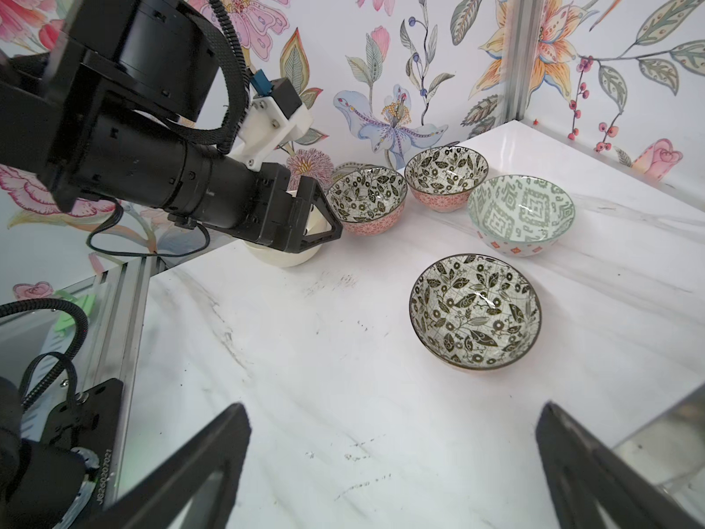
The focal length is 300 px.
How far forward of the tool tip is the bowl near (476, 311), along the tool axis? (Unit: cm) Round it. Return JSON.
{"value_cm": 19}
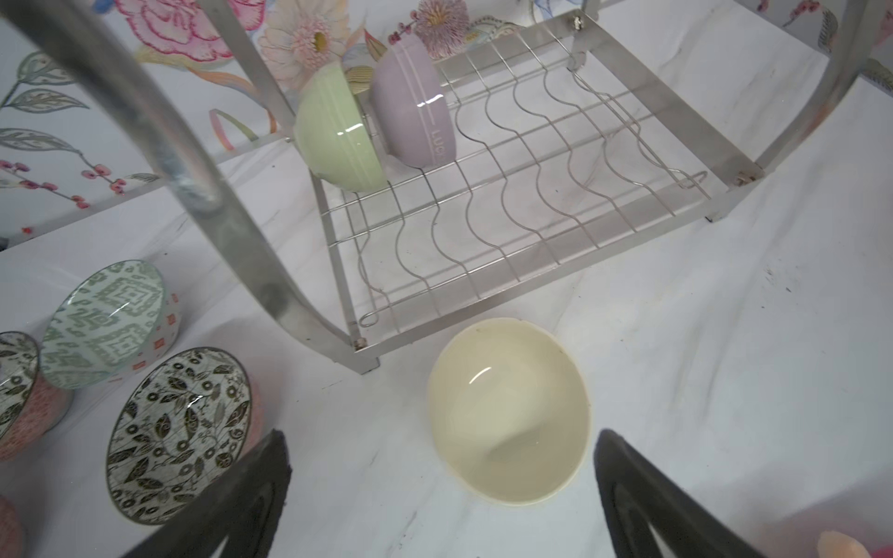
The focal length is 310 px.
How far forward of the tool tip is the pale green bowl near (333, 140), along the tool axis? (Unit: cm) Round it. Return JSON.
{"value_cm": 23}
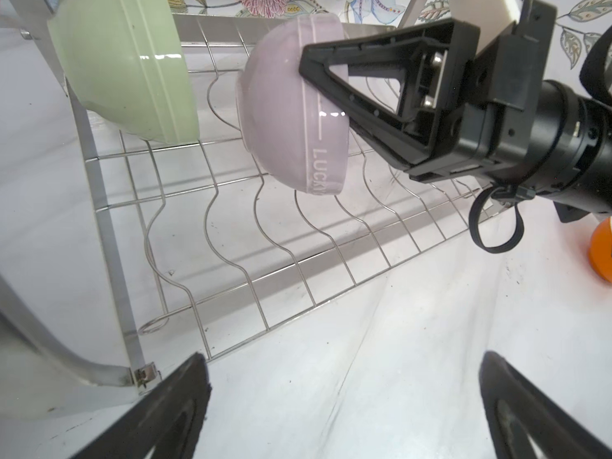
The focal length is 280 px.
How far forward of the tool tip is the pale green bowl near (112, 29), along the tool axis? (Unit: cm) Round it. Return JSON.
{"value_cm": 12}
